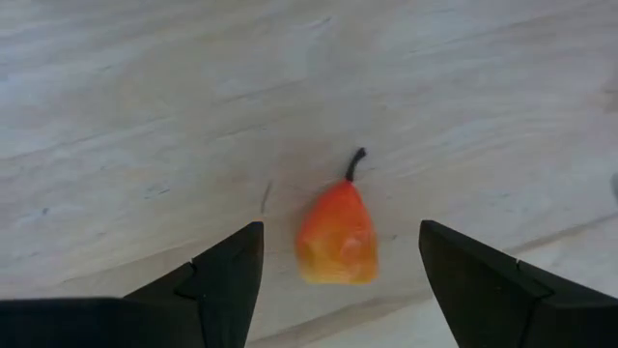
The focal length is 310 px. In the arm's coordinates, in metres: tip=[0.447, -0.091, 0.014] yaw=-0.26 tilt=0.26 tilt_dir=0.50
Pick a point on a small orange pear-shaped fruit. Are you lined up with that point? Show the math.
Small orange pear-shaped fruit: at (335, 240)
Where the gripper would land: (340, 232)
Error right in the picture ≈ -0.003 m
Error up in the picture ≈ -0.002 m
Picture right, in the arm's axes = (cos(yaw), sin(yaw)) = (cos(-0.26), sin(-0.26)) = (0.966, -0.257)
Picture up, in the arm's axes = (-sin(yaw), cos(yaw)) = (0.257, 0.966)
Move = error right * picture right + error up * picture up = -0.003 * (0.966, -0.257) + (-0.002) * (0.257, 0.966) = (-0.003, -0.001) m
Goal = tip + move = (0.447, -0.091) + (-0.003, -0.001) = (0.444, -0.092) m
Length of the move = sqrt((-0.003)^2 + (-0.001)^2) = 0.003 m
Lined up (within 0.02 m)? 0.003 < 0.02, so yes
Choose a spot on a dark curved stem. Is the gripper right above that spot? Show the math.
Dark curved stem: at (361, 153)
Where the gripper would land: (340, 232)
Error right in the picture ≈ 0.014 m
Error up in the picture ≈ 0.025 m
Picture right, in the arm's axes = (cos(yaw), sin(yaw)) = (cos(-0.26), sin(-0.26)) = (0.966, -0.257)
Picture up, in the arm's axes = (-sin(yaw), cos(yaw)) = (0.257, 0.966)
Move = error right * picture right + error up * picture up = 0.014 * (0.966, -0.257) + 0.025 * (0.257, 0.966) = (0.020, 0.021) m
Goal = tip + move = (0.447, -0.091) + (0.020, 0.021) = (0.467, -0.070) m
Length of the move = sqrt(0.020^2 + 0.021^2) = 0.029 m
Lined up (within 0.02 m)? 0.029 >= 0.02, so no
